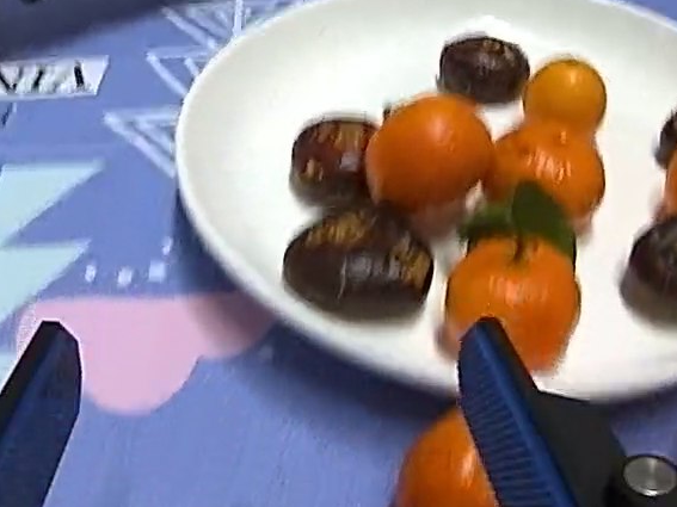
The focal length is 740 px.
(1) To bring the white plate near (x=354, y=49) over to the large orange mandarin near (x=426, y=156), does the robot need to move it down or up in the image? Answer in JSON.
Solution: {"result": "down"}
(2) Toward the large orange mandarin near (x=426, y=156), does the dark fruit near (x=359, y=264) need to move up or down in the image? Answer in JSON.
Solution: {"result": "up"}
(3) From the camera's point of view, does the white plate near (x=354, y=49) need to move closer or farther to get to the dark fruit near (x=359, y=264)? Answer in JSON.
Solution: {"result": "closer"}
